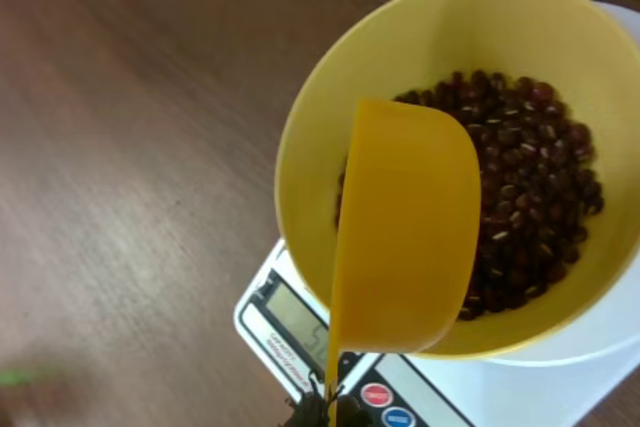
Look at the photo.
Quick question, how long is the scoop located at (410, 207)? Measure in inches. 2.2
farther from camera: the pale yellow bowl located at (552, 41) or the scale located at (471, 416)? scale
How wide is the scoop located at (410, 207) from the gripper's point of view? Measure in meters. 0.028
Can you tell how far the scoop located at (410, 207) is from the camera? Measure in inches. 3.5
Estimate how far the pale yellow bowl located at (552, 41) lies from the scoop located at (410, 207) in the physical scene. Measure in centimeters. 10.7
